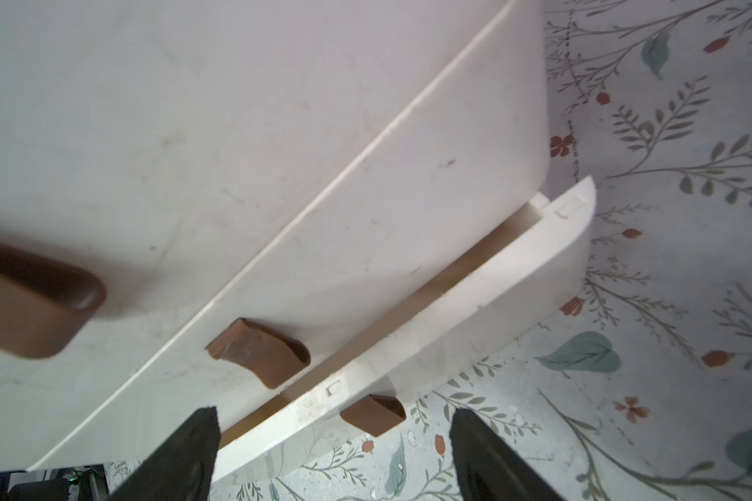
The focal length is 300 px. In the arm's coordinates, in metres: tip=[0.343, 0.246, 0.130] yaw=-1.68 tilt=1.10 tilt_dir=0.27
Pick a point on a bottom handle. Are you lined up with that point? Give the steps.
Bottom handle: pixel (371, 415)
Spot straight below the gripper: (446, 433)
Offset right in the picture ≈ -0.022 m
Offset up in the picture ≈ 0.007 m
Picture right, in the arm's axes = (cos(yaw), sin(yaw)) = (cos(-1.68), sin(-1.68)) = (-0.109, -0.994)
Picture up, in the arm's axes = (-sin(yaw), cos(yaw)) = (0.994, -0.109)
Move = offset right × picture right + offset up × picture up = -0.022 × (-0.109, -0.994) + 0.007 × (0.994, -0.109) = (0.009, 0.021) m
New position = tip + move = (0.343, 0.246) + (0.009, 0.021) = (0.352, 0.267) m
Length of the move = √(0.009² + 0.021²) = 0.023 m
Lined up (within 0.02 m)? 0.023 ≥ 0.02, so no
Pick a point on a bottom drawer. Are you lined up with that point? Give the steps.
Bottom drawer: pixel (442, 316)
Spot straight below the gripper: (446, 433)
Offset right in the picture ≈ 0.029 m
Offset up in the picture ≈ 0.039 m
Picture right, in the arm's axes = (cos(yaw), sin(yaw)) = (cos(-1.68), sin(-1.68)) = (-0.109, -0.994)
Picture up, in the arm's axes = (-sin(yaw), cos(yaw)) = (0.994, -0.109)
Move = offset right × picture right + offset up × picture up = 0.029 × (-0.109, -0.994) + 0.039 × (0.994, -0.109) = (0.036, -0.033) m
New position = tip + move = (0.343, 0.246) + (0.036, -0.033) = (0.379, 0.213) m
Length of the move = √(0.036² + (-0.033)²) = 0.049 m
Lined up (within 0.02 m)? 0.049 ≥ 0.02, so no
